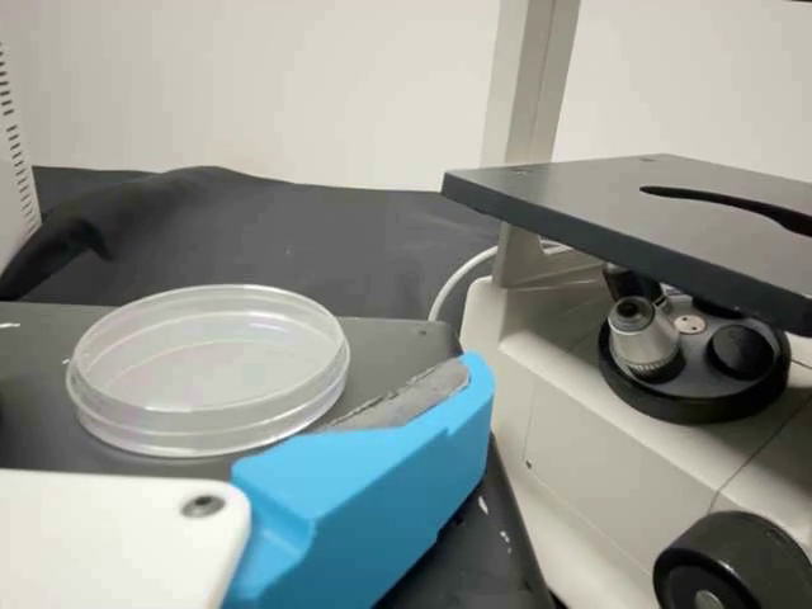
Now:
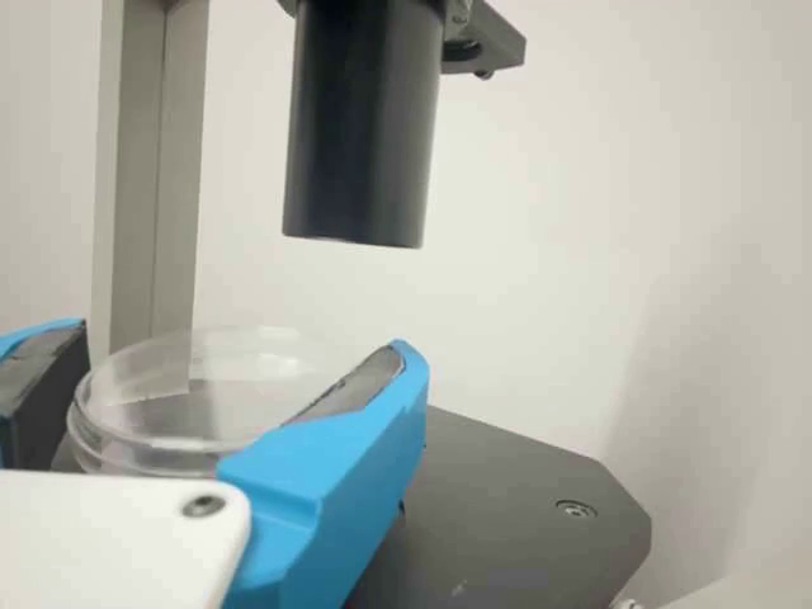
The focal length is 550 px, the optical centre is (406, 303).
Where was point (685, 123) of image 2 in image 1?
out of view
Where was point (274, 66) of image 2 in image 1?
out of view
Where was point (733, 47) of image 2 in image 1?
out of view
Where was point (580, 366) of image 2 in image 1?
out of view
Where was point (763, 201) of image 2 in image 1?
out of view
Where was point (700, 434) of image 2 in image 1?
out of view
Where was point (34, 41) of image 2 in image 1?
out of view
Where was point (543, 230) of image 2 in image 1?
out of view
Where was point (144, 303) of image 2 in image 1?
[524, 141]
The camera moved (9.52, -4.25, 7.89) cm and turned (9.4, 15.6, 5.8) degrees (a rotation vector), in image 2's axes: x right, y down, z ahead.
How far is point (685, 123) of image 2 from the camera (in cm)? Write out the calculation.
In image 1: out of view, so can't triangulate
Estimated depth: about 28.1 cm
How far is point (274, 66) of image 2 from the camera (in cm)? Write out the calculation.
In image 1: out of view, so can't triangulate
Estimated depth: about 47.6 cm
